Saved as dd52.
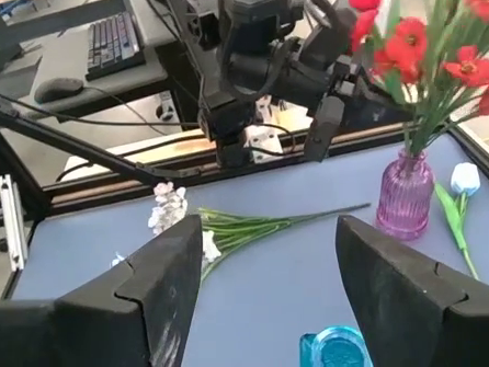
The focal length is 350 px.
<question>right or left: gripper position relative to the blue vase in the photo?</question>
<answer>left</answer>
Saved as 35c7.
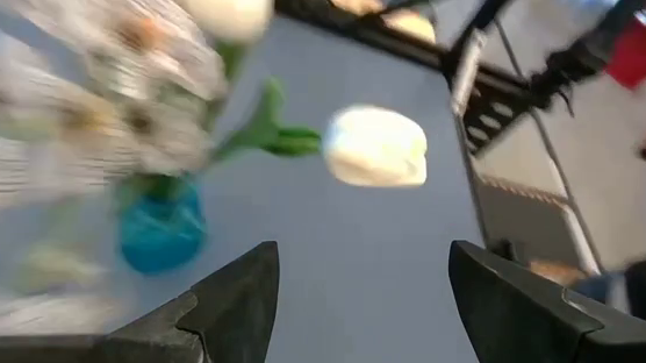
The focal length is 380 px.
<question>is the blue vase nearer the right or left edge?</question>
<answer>left</answer>
